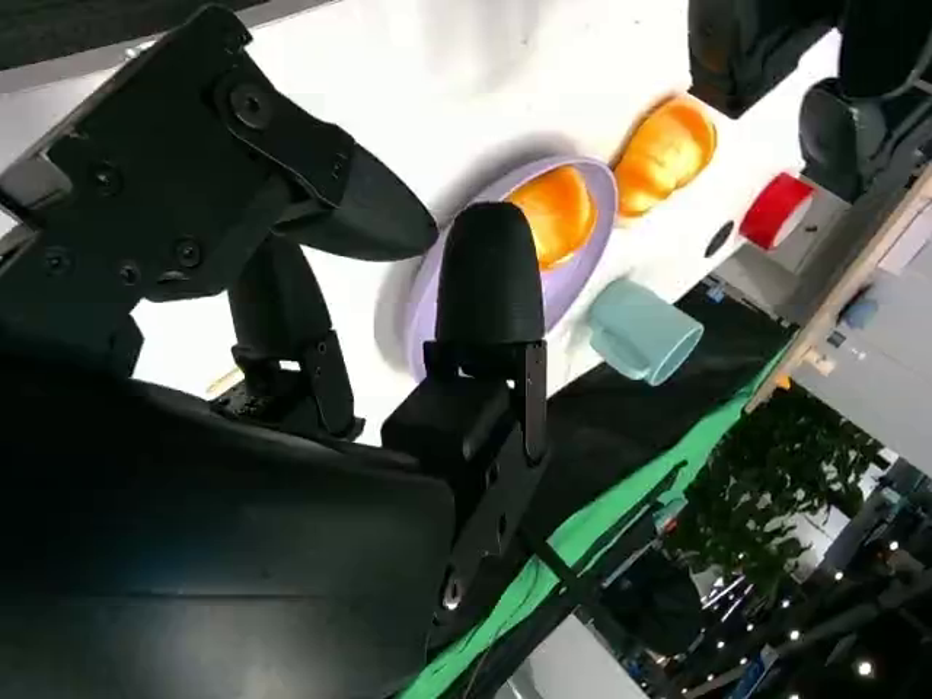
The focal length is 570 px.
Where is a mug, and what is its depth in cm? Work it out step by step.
Location: (642, 329)
Edges: (592, 303), (682, 363)
Size in the image = sqrt((682 - 592)**2 + (363 - 303)**2) = 108 px
Physical size ~ 11.6 cm
Distance from the camera = focal length * physical size / size in the image = 570 * 11.6 / 108 = 61.2 cm
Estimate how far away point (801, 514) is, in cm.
399.2
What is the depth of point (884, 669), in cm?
381.8
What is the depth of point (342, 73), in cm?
23.2
